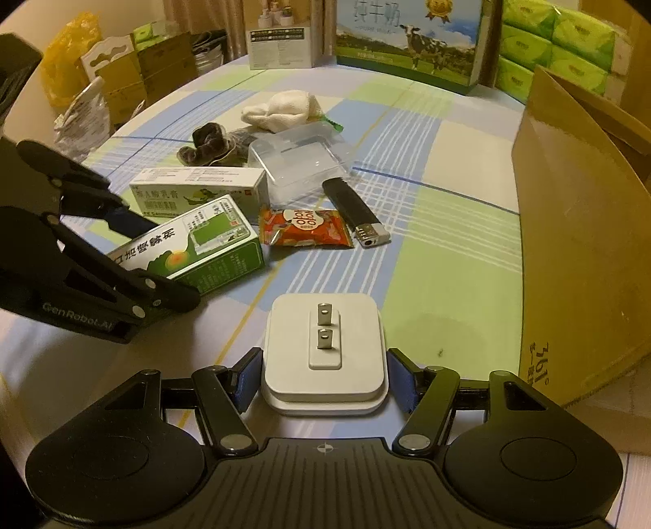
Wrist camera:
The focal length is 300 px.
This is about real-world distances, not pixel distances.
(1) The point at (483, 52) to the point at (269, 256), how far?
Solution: Approximately 56.2 centimetres
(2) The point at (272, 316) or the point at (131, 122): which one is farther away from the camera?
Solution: The point at (131, 122)
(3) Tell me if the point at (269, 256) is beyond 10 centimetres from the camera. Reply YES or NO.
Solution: YES
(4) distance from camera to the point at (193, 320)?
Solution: Approximately 18.7 centimetres
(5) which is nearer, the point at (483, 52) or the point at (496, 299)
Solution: The point at (496, 299)
